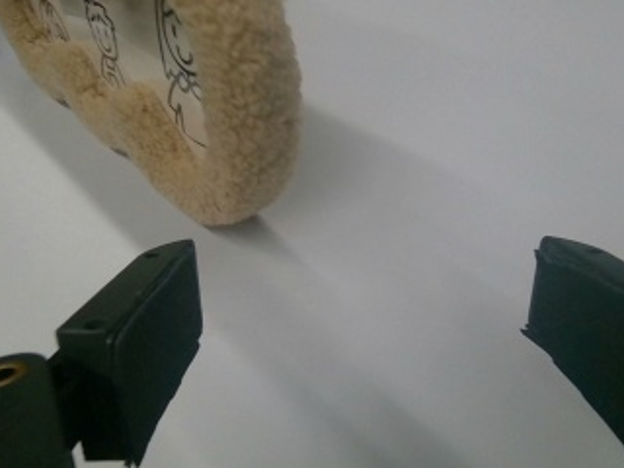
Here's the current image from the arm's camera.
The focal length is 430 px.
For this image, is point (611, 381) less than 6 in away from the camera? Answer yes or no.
Yes
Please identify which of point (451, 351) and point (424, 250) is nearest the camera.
point (451, 351)
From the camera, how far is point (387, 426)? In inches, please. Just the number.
5.7
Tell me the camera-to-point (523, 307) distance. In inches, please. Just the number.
6.5
